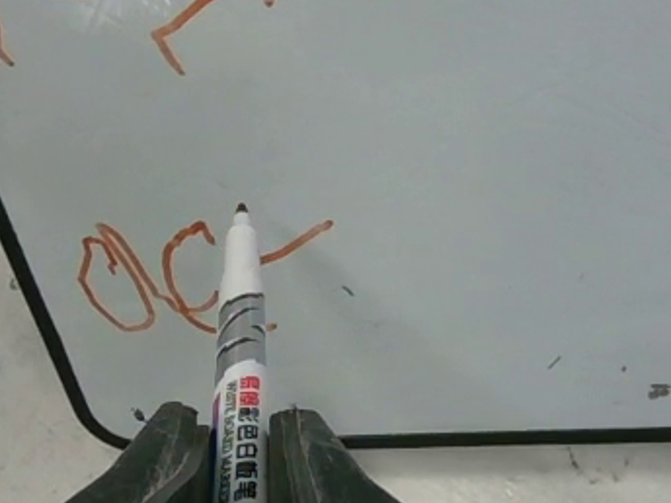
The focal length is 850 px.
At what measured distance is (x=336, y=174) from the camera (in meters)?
0.222

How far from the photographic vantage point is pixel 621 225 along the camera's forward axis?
220 millimetres

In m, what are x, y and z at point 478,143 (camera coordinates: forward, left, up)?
(0.213, -0.034, 0.026)

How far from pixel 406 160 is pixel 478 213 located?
0.023 m

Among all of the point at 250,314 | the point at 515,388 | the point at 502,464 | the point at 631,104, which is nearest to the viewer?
the point at 250,314

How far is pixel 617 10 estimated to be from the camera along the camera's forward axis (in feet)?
0.629

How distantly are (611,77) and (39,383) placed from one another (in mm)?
241

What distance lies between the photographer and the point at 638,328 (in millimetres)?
235

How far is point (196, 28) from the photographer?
0.677ft

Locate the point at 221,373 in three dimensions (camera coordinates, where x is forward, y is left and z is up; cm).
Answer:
(16.1, 2.2, -2.3)

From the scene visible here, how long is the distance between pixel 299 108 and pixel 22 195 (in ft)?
0.281

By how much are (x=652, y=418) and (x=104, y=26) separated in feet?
0.609

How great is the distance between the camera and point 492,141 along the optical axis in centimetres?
21.2

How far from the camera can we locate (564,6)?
19.3cm

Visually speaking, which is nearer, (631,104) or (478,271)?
(631,104)

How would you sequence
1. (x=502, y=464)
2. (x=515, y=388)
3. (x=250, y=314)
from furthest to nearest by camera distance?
(x=502, y=464), (x=515, y=388), (x=250, y=314)

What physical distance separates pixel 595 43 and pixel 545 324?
0.078 metres

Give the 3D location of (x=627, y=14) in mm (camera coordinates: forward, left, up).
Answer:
(192, -62, 50)

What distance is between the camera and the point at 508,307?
0.236m

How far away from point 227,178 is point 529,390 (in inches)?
4.21

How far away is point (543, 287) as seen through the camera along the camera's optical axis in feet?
0.762

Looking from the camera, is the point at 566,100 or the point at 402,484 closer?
the point at 566,100
